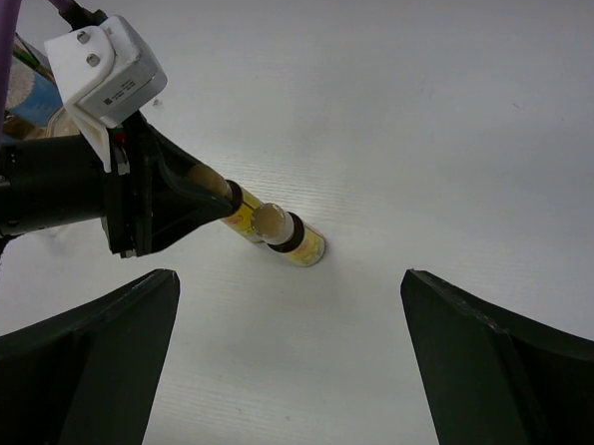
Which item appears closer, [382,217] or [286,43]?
[382,217]

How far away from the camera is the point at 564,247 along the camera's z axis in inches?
14.95

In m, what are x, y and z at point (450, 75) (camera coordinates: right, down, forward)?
(0.171, -0.164, 0.440)

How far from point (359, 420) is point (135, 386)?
0.333m

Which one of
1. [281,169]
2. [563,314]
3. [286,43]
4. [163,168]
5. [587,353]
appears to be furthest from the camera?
[286,43]

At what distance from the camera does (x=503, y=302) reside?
381 millimetres

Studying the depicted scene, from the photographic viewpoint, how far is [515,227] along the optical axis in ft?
1.289

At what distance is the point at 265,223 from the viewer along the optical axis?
293 mm

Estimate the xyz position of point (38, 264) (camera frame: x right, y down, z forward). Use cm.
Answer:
(-34.5, 5.6, 51.2)

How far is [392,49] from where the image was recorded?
46.2 centimetres

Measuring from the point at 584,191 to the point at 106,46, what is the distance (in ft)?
1.399

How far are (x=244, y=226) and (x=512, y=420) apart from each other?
306 mm

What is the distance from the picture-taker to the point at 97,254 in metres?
0.495

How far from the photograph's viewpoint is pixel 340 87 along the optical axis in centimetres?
46.6

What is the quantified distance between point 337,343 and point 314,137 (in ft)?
0.762

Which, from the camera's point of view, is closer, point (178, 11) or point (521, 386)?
point (521, 386)

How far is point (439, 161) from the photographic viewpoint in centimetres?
42.3

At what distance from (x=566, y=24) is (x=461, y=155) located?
0.182m

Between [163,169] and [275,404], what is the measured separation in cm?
28.8

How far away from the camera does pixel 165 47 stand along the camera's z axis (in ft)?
1.761

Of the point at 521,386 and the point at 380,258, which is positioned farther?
the point at 380,258

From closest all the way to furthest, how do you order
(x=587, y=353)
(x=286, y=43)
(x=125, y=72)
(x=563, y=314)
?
(x=587, y=353) < (x=125, y=72) < (x=563, y=314) < (x=286, y=43)

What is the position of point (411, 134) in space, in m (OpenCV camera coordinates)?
(0.126, -0.097, 0.436)
